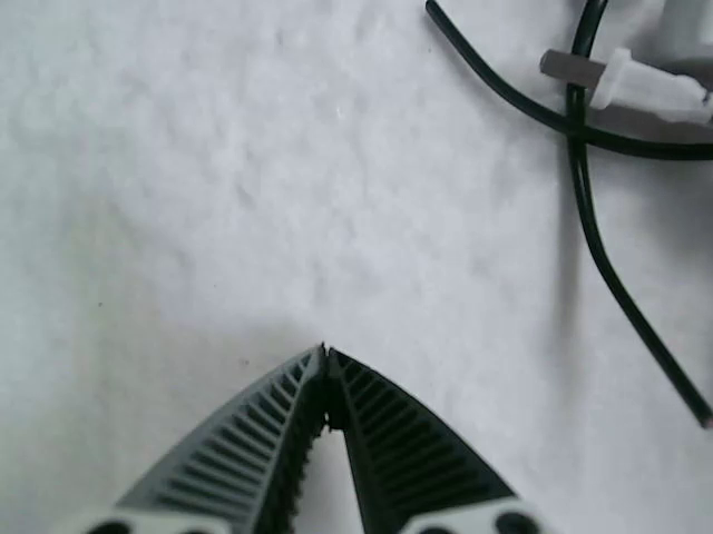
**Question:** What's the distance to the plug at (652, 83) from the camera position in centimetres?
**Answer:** 12.0

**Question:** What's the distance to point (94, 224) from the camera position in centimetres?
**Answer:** 16.1

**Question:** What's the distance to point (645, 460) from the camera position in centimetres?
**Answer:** 12.7

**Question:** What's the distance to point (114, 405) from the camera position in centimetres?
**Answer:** 15.0

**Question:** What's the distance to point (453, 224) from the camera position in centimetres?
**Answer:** 14.4

